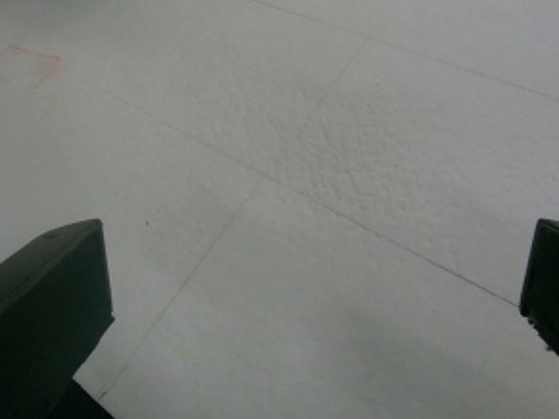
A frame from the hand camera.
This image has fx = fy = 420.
What distance is pixel (458,250) from the camera at? In millimeters, please. Use a full sentence. -> The camera's distance to pixel (458,250) comes out to 159 mm.
Say whether pixel (337,43) sits closer to the lens than pixel (540,412) does. (yes/no) -> no
What is the depth value of pixel (250,335)? In millimeters, please. Use a full sentence. -> The depth of pixel (250,335) is 157 mm.
How far from the camera would you say pixel (486,350) is? In millimeters, please. Use a full sentence. -> Seen from the camera, pixel (486,350) lies at a depth of 143 mm.
Pixel (492,250) closer than 200 mm to the lens? (yes/no) -> yes
